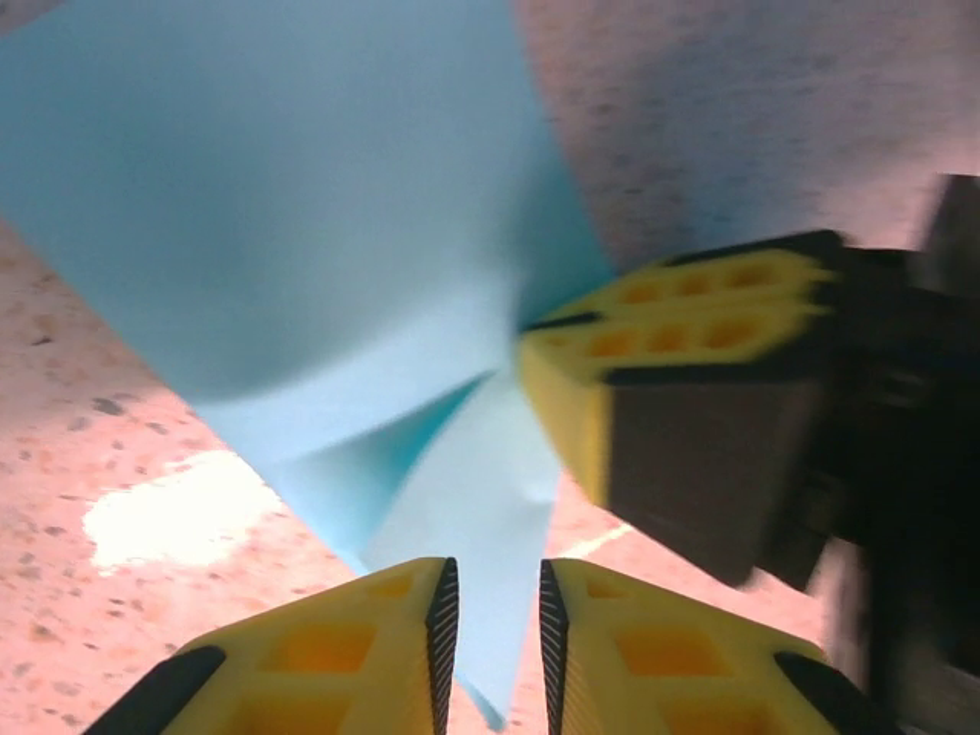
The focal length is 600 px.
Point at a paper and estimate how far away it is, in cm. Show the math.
Pixel: (311, 199)
Opposite edges: (208, 422), (538, 102)
Size in the image = sqrt((538 - 208)**2 + (422 - 102)**2) = 460 px
True size ~ 9.6 cm
Distance from the camera = focal length * true size / size in the image = 600 * 9.6 / 460 = 12.5 cm
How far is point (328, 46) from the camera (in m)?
0.107
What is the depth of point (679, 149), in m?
0.147
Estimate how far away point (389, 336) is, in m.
0.131
